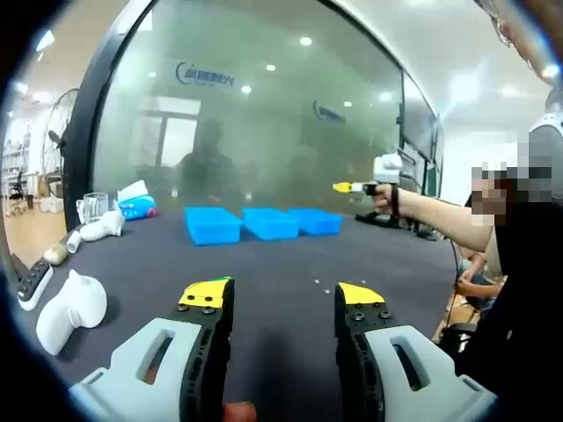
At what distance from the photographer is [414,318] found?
180 mm

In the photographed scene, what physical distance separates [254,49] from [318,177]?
0.689 metres

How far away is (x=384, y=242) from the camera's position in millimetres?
545

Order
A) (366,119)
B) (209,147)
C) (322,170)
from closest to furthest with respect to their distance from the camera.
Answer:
(209,147) → (322,170) → (366,119)

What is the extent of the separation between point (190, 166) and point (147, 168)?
164mm

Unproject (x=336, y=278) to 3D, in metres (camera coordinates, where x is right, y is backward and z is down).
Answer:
(0.089, -0.310, 0.132)

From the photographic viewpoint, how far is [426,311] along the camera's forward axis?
0.189 meters

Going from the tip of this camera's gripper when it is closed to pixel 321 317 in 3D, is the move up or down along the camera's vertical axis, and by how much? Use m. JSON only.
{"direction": "down", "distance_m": 0.092}

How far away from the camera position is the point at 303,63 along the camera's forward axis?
0.728 meters

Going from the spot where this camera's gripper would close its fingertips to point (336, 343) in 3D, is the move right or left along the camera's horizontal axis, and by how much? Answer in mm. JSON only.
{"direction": "right", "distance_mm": 56}

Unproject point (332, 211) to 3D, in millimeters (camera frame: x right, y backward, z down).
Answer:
(246, -1004, 35)

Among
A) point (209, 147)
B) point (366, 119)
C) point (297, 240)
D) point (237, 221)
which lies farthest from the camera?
point (366, 119)

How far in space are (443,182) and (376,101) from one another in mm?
1852

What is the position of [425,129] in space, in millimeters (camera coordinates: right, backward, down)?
(840, -836, -458)

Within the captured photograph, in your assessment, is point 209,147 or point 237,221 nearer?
point 237,221

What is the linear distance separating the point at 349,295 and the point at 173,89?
29.51 inches

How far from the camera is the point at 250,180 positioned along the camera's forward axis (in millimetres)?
723

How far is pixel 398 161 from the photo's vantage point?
1.297 feet

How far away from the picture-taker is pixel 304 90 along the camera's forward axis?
76.8cm

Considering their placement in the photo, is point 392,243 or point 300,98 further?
point 300,98

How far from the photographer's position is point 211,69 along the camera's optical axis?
20.98 inches

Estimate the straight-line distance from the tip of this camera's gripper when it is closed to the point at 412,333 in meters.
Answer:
0.093

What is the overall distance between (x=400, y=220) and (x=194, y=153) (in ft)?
3.060

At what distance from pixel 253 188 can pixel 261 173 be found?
6.8 cm

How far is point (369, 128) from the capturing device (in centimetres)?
107.2

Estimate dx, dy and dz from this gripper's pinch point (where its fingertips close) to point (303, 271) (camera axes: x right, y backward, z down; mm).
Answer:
(34, -204, 71)

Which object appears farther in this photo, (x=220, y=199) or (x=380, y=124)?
(x=380, y=124)
